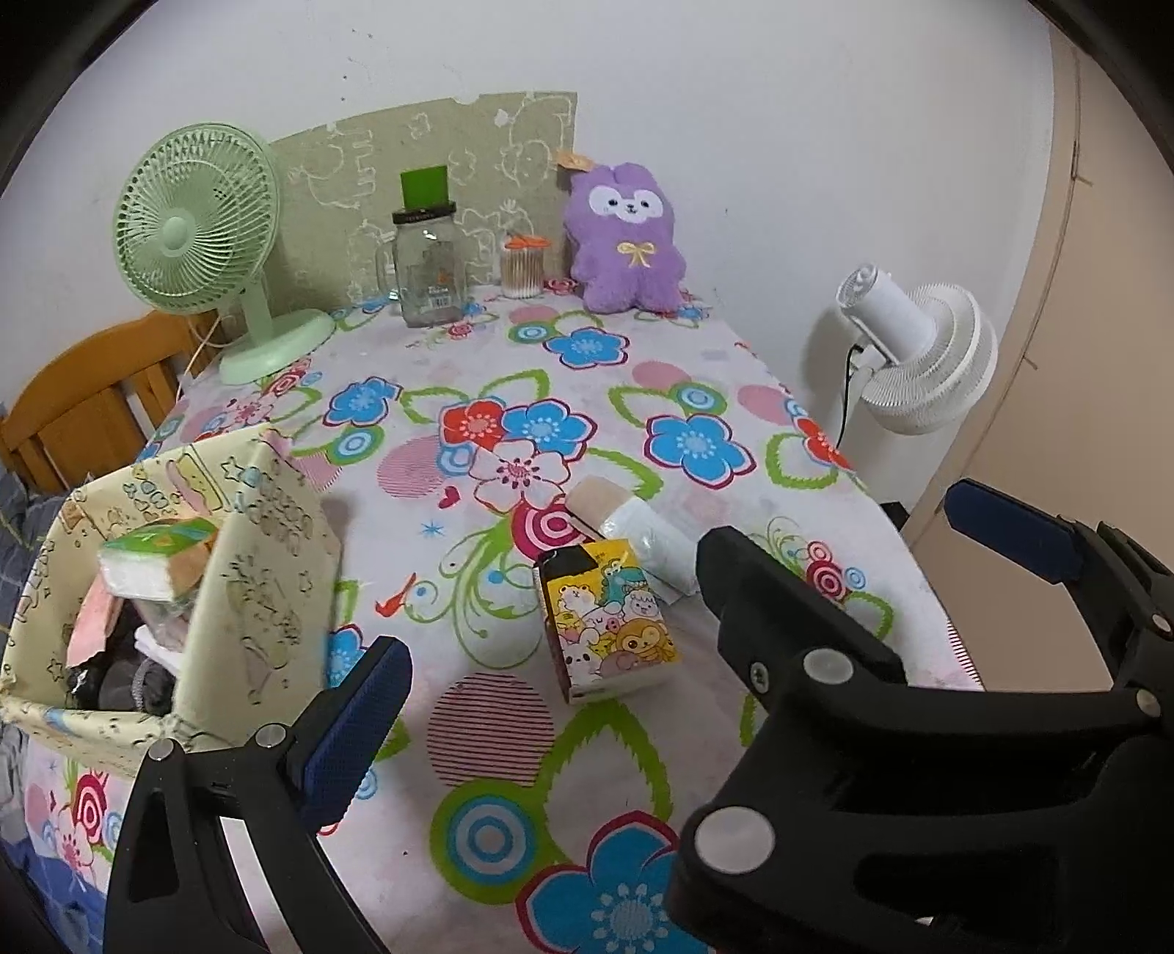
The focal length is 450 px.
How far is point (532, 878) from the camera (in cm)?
13.7
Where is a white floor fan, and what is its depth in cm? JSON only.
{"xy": [916, 344], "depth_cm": 52.6}
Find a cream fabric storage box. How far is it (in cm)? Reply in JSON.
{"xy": [257, 573], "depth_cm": 14.2}
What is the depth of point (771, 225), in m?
0.56
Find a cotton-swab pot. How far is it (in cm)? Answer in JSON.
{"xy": [523, 267], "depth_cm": 49.7}
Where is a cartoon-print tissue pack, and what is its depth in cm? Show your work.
Pixel: (604, 616)
Endpoints: (546, 632), (658, 603)
Size in the image = √((658 - 546)² + (632 - 603)²) = 116 px
Physical size ≈ 5.3 cm
Distance from the camera = focal length · physical size / size in the image = 450 · 5.3 / 116 = 20.6 cm
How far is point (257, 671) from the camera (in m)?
0.13
